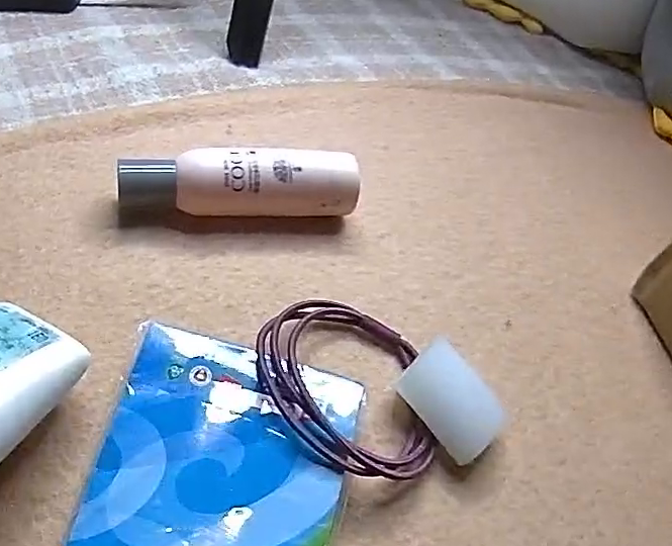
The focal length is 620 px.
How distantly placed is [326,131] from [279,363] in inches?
4.35

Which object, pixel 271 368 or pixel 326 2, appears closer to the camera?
pixel 271 368

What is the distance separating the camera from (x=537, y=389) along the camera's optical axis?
0.600ft

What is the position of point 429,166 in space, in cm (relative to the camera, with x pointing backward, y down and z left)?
(-23.8, -4.2, -3.6)

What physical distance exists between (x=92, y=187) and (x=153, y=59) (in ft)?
0.287

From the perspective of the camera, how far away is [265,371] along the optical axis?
0.152 meters

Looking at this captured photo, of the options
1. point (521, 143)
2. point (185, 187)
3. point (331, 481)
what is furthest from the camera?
point (521, 143)

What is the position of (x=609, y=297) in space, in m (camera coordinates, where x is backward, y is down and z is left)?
(-0.223, 0.004, -0.105)

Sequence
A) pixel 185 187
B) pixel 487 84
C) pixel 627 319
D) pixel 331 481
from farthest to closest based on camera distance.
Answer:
pixel 487 84
pixel 627 319
pixel 185 187
pixel 331 481

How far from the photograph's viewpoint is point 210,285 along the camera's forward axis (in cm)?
17.2

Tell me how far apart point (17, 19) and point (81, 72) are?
0.064 metres

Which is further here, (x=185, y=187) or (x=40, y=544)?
(x=185, y=187)

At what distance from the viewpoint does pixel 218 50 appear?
0.855 ft

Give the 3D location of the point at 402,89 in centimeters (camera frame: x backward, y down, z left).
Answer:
(-27.1, -8.3, -3.1)

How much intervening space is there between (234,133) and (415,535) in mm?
148

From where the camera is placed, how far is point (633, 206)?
273 mm

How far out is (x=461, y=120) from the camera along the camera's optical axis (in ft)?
0.878

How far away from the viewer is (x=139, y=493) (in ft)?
0.406

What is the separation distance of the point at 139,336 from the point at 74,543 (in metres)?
0.059

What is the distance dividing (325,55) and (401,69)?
3.6 cm

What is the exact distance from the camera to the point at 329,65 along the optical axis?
0.900 ft

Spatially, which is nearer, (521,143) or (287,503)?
(287,503)

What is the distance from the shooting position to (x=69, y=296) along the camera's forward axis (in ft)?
0.517
